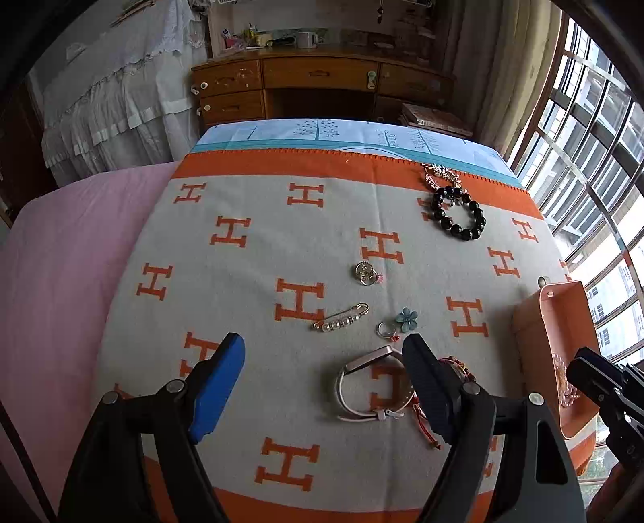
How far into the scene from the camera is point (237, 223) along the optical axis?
0.28m

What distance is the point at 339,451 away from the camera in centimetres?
16.1

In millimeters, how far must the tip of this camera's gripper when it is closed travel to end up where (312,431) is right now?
101

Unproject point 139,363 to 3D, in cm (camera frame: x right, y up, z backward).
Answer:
(-18.3, -9.2, -18.9)

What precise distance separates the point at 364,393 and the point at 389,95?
1110 millimetres

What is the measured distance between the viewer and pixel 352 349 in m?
0.21

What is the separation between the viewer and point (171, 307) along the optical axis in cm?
22.2

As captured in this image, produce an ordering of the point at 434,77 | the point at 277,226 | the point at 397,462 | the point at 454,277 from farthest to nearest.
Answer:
the point at 434,77 > the point at 277,226 > the point at 454,277 > the point at 397,462

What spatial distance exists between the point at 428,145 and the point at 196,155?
432 millimetres

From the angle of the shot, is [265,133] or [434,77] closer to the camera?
[265,133]

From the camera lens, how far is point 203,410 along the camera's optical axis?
0.07m

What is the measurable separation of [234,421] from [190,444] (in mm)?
147

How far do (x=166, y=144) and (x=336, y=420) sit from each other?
4.493 feet

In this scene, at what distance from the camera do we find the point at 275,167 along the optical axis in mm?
339

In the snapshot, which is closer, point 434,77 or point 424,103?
point 434,77

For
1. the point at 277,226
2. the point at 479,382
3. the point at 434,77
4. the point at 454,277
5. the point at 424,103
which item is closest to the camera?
the point at 479,382

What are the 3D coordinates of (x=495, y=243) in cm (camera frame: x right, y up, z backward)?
(23.7, 4.0, -27.3)

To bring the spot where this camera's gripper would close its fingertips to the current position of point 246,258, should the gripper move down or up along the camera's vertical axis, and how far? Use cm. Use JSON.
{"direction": "up", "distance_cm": 5.1}

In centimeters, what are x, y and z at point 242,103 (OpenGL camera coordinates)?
(-36.0, 78.7, -90.9)

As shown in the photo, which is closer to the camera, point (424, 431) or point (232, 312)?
point (424, 431)

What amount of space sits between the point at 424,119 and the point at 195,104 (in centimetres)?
109.1

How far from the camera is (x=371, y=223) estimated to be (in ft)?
0.93

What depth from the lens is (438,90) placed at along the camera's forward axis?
76.7 centimetres

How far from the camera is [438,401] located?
0.232 ft

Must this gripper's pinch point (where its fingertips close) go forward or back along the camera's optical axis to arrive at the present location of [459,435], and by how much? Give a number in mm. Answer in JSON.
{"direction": "back", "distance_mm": 79}

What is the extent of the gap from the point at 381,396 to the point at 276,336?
0.10 m

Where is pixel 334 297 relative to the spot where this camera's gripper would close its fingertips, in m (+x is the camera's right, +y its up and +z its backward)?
(0.013, 0.012, -0.102)
